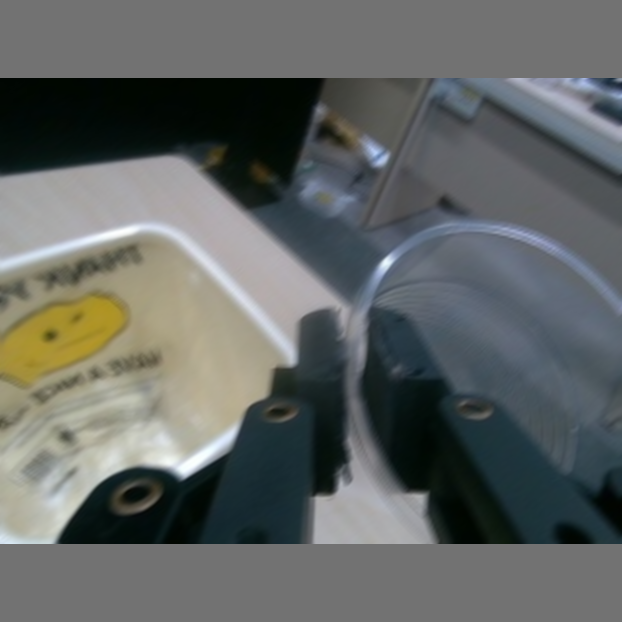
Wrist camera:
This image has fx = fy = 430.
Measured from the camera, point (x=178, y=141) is 148.5 centimetres away.
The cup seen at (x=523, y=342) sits 17.5 centimetres from the camera.
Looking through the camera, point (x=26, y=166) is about 118.2 centimetres away.
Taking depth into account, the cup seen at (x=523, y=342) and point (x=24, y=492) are 31.4 centimetres apart.
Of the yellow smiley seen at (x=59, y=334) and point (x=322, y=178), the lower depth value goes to the yellow smiley seen at (x=59, y=334).
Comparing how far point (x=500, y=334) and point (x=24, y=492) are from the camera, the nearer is point (x=500, y=334).
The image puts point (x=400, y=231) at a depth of 185.4 centimetres.
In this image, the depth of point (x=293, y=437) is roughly 6.3 centimetres.
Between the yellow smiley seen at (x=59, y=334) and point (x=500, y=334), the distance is 26.7 centimetres.
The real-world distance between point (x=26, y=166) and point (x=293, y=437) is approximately 143.7 centimetres.
